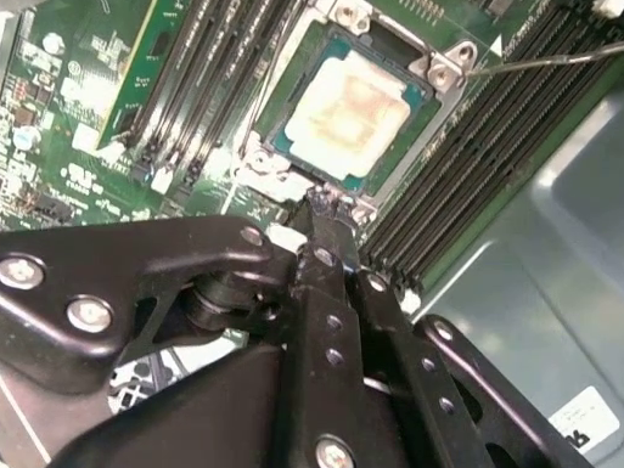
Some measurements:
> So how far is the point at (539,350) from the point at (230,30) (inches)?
6.8 inches.
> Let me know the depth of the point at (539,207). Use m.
0.221 meters.
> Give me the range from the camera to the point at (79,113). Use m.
0.210 meters.
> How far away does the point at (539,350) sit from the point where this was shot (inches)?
7.2 inches.
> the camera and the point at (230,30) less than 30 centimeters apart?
Yes.
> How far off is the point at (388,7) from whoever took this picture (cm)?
19.4 centimeters.
